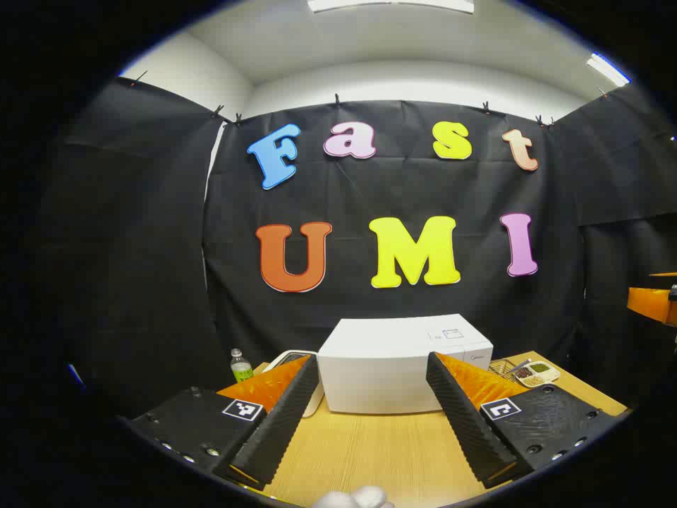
**Question:** Please tell me the depth of the surface at (543, 173) as seen from the camera. Use inches. Leave out the unit.
**Answer:** 25.4

**Question:** Is distance camera to the closed white microwave at (404, 363) smaller than 10 inches?
**Answer:** no

**Question:** Along the viewing direction, how far away is the surface at (501, 367)? Use inches. Leave out the unit.
**Answer:** 19.2

**Question:** How far off is the surface at (478, 307) from whoever took this picture? Use inches. Leave out the unit.
**Answer:** 28.0

**Question:** checking depth order, the surface at (436, 303) or the surface at (485, 341) nearer the camera?
**Answer:** surface at (485, 341)

